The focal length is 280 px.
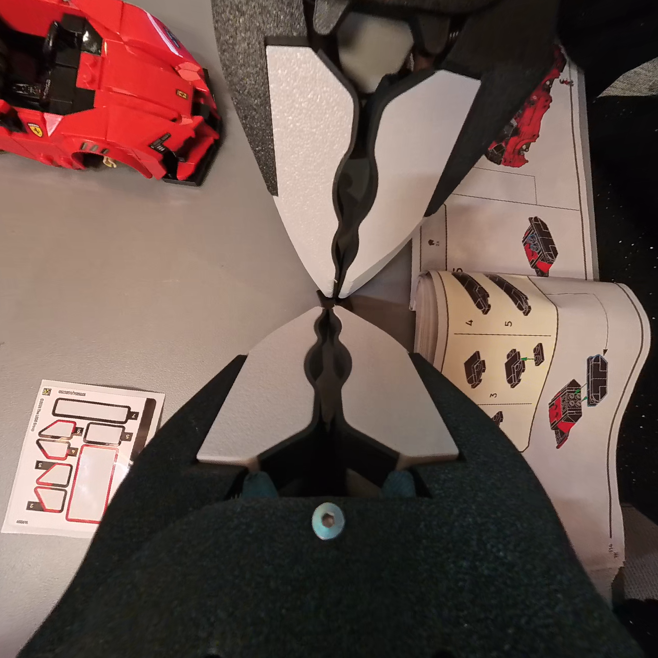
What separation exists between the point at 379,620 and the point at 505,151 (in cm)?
23.7

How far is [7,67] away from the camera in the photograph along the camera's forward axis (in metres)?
0.128

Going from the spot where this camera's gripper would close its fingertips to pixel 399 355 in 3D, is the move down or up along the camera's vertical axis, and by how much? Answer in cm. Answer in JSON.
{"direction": "down", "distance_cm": 1.8}

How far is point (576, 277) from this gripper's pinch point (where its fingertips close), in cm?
16.8

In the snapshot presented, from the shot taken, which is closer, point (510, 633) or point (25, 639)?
point (510, 633)

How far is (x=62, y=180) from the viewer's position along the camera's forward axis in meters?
0.135

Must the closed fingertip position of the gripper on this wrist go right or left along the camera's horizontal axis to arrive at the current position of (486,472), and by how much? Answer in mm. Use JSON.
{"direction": "right", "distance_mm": 35}

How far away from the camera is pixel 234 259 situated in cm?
14.7

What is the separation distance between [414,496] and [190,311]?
0.130 m

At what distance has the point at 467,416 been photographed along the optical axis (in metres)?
0.073

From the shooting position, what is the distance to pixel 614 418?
16.2 centimetres

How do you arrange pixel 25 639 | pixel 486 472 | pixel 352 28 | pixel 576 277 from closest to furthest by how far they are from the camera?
pixel 486 472, pixel 352 28, pixel 25 639, pixel 576 277

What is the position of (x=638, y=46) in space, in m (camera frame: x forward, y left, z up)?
(0.176, -0.197, 0.180)

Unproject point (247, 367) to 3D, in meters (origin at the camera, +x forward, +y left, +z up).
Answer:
(0.091, 0.027, -0.013)

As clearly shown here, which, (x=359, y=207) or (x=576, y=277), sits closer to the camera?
(x=359, y=207)

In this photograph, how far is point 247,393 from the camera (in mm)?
81

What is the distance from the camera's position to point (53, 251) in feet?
0.434

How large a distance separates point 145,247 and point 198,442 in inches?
4.59

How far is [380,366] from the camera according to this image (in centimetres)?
9.0

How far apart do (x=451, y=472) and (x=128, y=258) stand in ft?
0.536

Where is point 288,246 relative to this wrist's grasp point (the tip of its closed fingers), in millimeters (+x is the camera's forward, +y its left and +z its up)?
(8, 22, 37)

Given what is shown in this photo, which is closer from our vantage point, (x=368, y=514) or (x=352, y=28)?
(x=368, y=514)

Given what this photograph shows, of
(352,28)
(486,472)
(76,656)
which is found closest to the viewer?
(76,656)

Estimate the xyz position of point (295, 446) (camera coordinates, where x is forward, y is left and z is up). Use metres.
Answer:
(0.068, 0.008, -0.029)

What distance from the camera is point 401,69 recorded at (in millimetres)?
96

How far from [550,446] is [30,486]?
26.3 centimetres

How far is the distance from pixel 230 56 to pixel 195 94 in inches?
3.11
